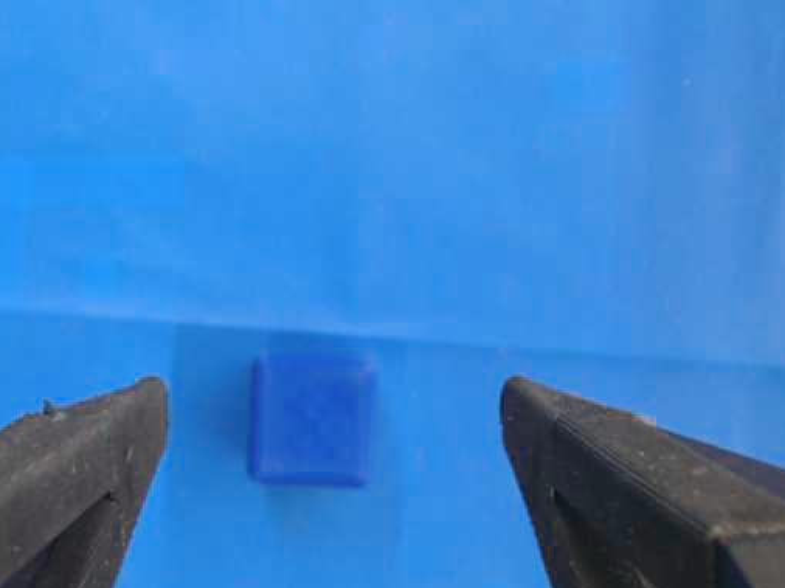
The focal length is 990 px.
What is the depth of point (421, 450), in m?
0.340
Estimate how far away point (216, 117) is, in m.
0.337
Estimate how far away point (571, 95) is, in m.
0.338
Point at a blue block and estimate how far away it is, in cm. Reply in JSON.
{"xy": [314, 421], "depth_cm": 30.3}
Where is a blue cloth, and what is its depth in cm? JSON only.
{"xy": [334, 155], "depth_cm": 33.8}
